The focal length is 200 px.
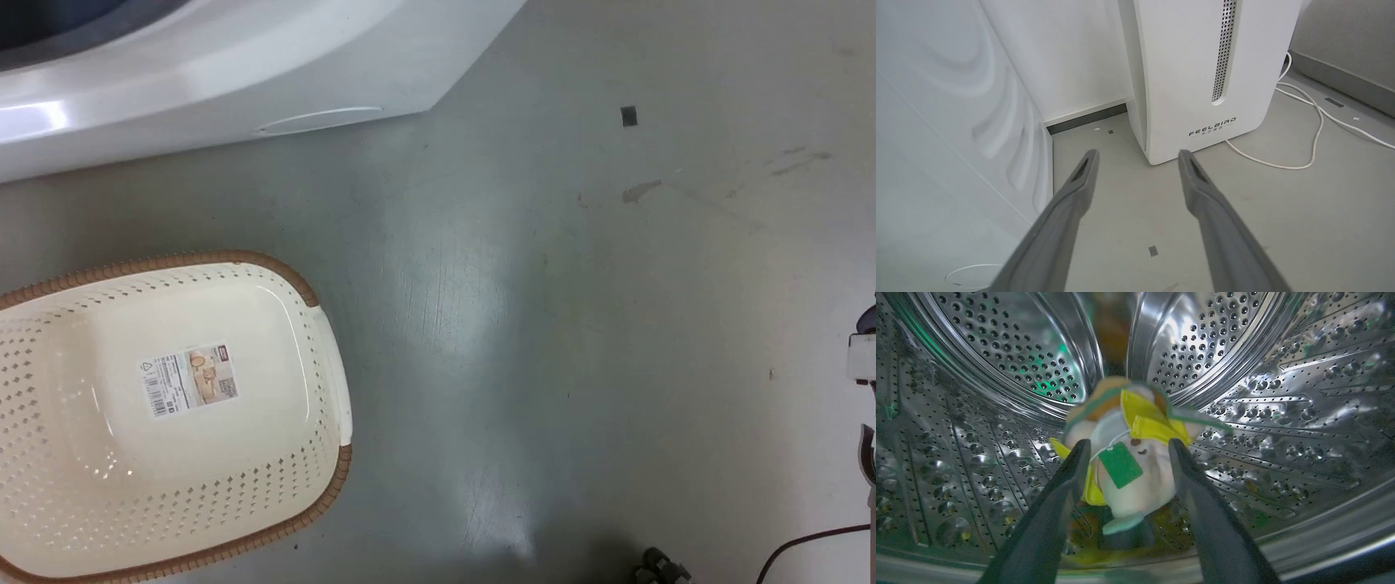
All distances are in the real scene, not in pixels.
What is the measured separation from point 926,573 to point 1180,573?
4.94 inches

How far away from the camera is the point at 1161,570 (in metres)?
0.11

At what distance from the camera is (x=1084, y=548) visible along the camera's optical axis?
127 millimetres

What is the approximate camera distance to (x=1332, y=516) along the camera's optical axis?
0.309ft

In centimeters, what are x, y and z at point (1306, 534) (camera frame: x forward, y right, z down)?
(9.6, 8.8, 5.1)

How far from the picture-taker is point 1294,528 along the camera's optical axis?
0.10 meters

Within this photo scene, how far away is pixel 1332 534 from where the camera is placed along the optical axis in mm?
90

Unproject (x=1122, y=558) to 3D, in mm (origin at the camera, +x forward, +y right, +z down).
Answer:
(121, -7, 77)

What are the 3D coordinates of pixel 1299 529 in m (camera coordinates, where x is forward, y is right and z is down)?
(0.099, 0.086, 0.050)

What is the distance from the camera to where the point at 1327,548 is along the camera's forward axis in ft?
0.28

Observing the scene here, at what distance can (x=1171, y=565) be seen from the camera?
0.367 feet

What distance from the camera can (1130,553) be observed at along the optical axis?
4.91 inches

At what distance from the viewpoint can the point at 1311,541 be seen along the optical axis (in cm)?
9.3
